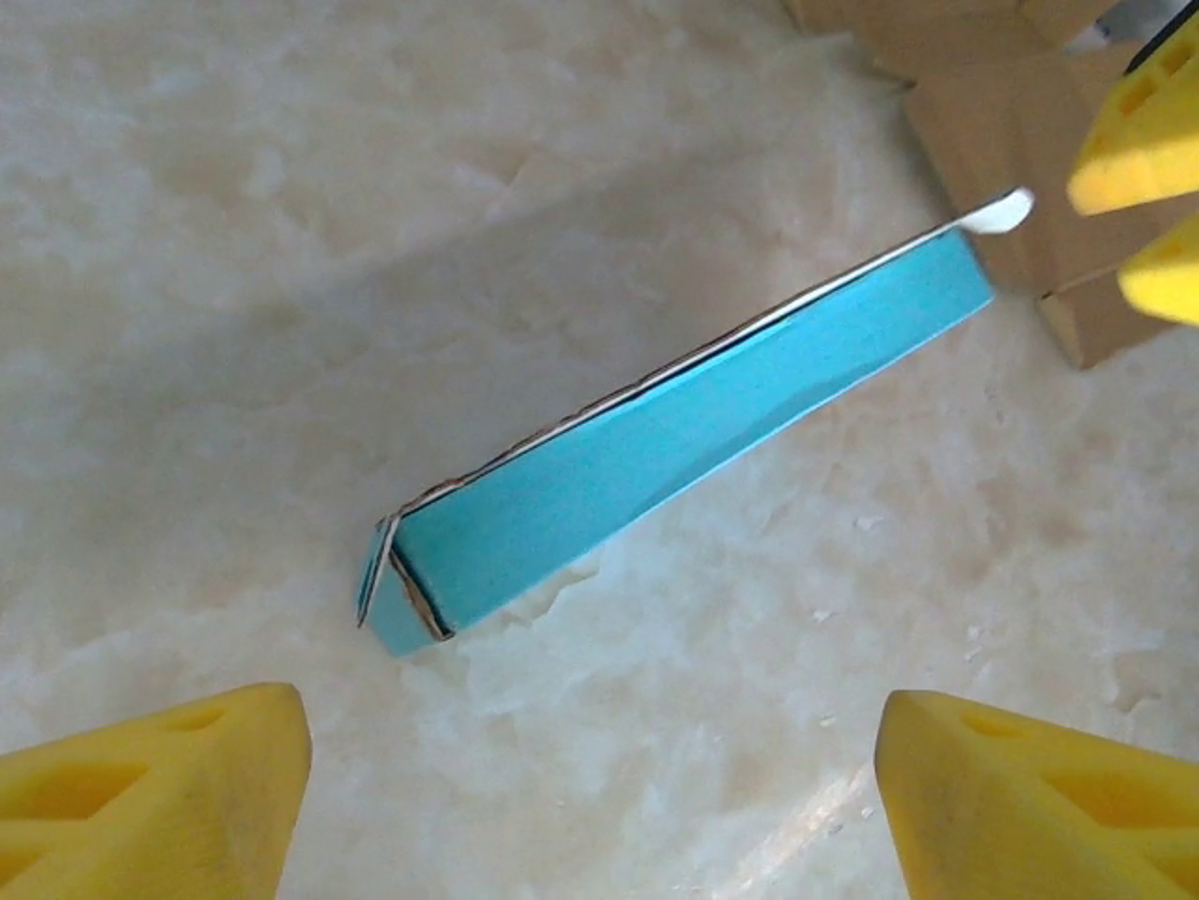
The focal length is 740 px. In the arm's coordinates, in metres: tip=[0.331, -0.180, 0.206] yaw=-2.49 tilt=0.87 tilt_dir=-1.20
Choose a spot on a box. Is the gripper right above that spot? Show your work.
Box: at (692, 441)
Where the gripper would land: (424, 736)
Error right in the image ≈ 0.043 m
Error up in the image ≈ 0.066 m
Image right, in the arm's axes = (cos(yaw), sin(yaw)) = (cos(-2.49), sin(-2.49)) = (-0.795, -0.606)
Image up, in the arm's axes = (-sin(yaw), cos(yaw)) = (0.606, -0.795)
Move = error right × image right + error up × image up = 0.043 × (-0.795, -0.606) + 0.066 × (0.606, -0.795) = (0.006, -0.079) m
Goal = tip + move = (0.331, -0.180) + (0.006, -0.079) = (0.337, -0.259) m
Distance to move = √(0.006² + (-0.079)²) = 0.079 m
Lined up (within 0.02 m)? 0.079 ≥ 0.02, so no
